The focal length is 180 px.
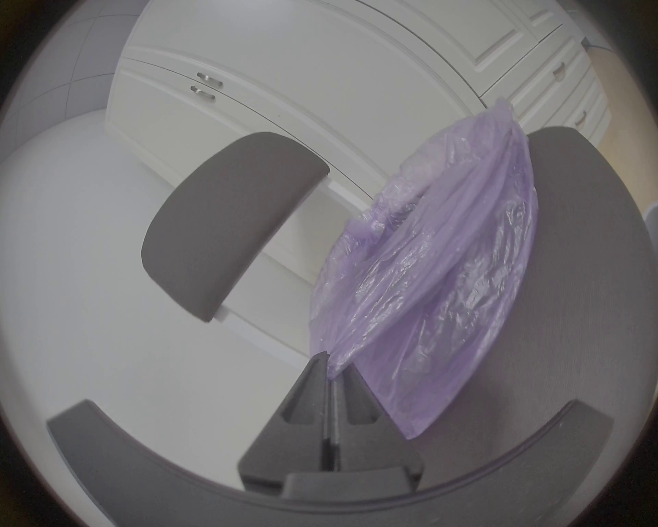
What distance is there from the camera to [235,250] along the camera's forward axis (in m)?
0.257

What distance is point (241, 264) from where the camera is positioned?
0.265m

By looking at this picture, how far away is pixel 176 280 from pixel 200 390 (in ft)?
1.497

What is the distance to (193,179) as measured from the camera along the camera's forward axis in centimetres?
25.7

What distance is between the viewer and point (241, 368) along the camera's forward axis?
540 millimetres

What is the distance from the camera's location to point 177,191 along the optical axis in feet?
0.806

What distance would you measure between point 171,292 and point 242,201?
7.28 inches

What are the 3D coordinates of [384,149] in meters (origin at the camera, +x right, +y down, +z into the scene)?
(0.138, -0.283, 0.383)

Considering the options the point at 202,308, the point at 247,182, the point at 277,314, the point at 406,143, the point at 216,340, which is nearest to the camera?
the point at 202,308

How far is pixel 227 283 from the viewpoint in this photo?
251 millimetres

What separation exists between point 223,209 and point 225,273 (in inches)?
4.20

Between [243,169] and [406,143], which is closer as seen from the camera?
[243,169]

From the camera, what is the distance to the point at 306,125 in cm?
37.3

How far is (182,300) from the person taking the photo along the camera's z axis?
217 millimetres

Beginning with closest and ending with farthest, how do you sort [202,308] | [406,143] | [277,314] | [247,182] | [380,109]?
[202,308]
[247,182]
[380,109]
[406,143]
[277,314]

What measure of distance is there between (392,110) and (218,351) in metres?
0.879

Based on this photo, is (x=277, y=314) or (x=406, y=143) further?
(x=277, y=314)

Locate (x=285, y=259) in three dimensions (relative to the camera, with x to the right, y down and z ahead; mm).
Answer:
(-162, -16, 651)

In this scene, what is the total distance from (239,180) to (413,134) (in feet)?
1.332

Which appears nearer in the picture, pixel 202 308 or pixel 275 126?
pixel 202 308

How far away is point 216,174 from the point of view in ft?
0.885

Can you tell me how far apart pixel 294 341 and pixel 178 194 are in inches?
26.76

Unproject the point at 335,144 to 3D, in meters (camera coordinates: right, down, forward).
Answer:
(0.016, -0.299, 0.396)
